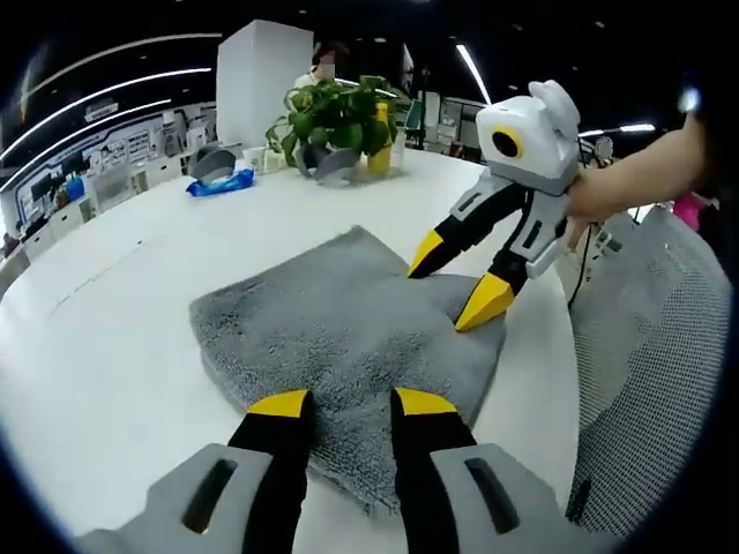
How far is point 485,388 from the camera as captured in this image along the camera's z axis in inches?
5.56

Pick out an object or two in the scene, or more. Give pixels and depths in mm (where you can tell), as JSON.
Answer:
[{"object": "grey dish", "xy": [214, 162], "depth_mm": 433}, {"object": "blue packet", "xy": [219, 185], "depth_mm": 469}, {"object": "yellow bottle", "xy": [380, 156], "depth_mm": 594}, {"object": "grey towel", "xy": [346, 329], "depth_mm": 162}, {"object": "mesh chair", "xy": [658, 381]}, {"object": "potted plant", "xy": [341, 121], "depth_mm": 501}]

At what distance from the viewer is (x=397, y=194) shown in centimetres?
49.7

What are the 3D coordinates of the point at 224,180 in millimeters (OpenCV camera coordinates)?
(-323, -235, 476)

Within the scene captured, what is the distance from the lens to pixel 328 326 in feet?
0.54

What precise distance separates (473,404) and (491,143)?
0.613 feet

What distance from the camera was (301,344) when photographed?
139 millimetres

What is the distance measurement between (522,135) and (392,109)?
578 millimetres

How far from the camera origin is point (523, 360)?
0.535ft

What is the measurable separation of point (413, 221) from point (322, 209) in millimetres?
150

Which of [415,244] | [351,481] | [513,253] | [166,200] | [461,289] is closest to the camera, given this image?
[351,481]

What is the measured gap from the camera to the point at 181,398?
115 millimetres

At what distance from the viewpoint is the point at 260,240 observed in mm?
294

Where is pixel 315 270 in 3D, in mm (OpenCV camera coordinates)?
(-40, -9, 212)

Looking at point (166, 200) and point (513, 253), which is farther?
point (166, 200)

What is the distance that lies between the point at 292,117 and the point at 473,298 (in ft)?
2.07

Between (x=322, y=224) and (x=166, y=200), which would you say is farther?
(x=166, y=200)

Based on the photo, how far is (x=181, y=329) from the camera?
16.3 centimetres
